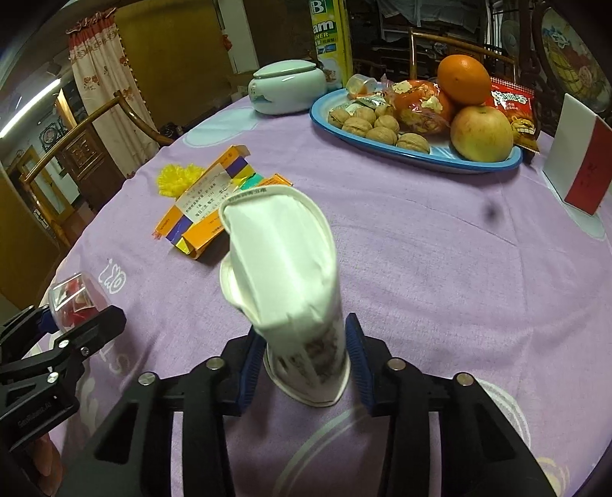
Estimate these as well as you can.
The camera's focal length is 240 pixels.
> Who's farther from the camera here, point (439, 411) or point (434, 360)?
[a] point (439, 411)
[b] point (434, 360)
[b] point (434, 360)
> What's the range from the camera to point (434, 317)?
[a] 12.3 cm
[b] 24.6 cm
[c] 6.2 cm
[a] 12.3 cm
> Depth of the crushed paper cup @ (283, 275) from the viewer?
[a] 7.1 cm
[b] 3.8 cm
[a] 7.1 cm
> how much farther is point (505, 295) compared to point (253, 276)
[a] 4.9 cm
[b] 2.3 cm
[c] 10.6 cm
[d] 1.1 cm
[a] 4.9 cm
